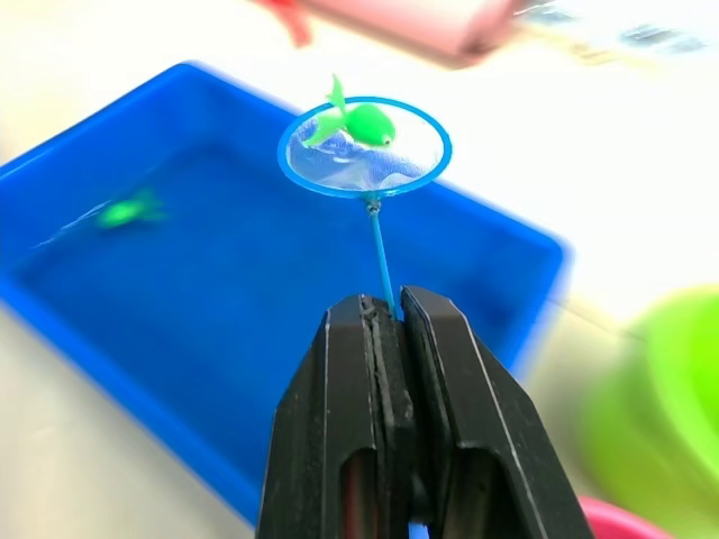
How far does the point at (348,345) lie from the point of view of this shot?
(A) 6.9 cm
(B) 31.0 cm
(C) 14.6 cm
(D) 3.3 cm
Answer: A
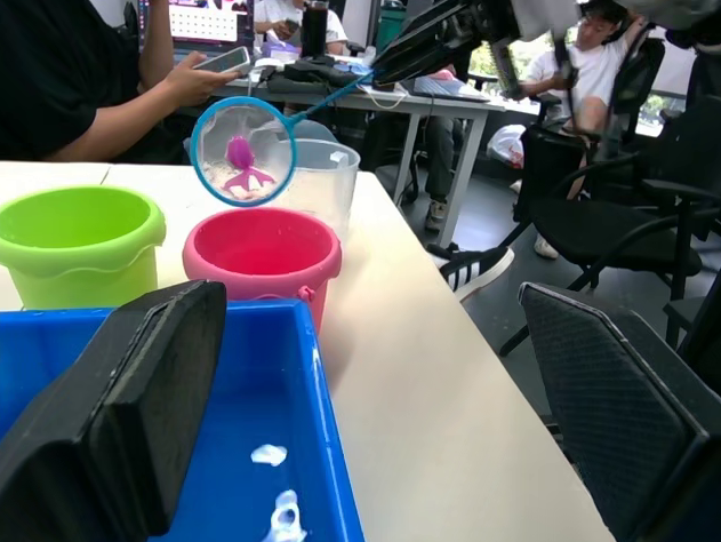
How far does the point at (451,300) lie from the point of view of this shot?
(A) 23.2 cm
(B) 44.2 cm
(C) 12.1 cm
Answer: B
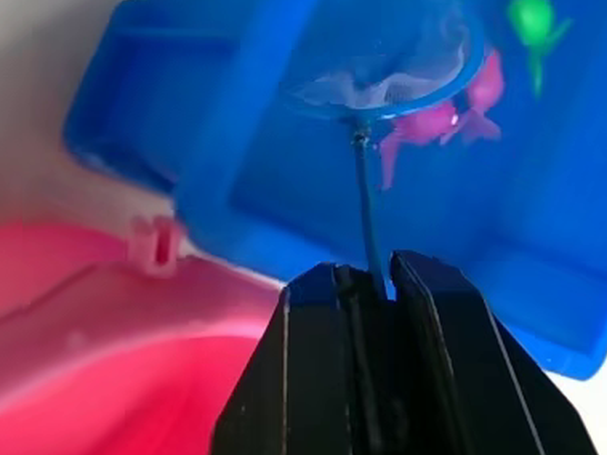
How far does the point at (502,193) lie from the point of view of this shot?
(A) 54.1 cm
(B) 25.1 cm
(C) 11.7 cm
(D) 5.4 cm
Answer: B
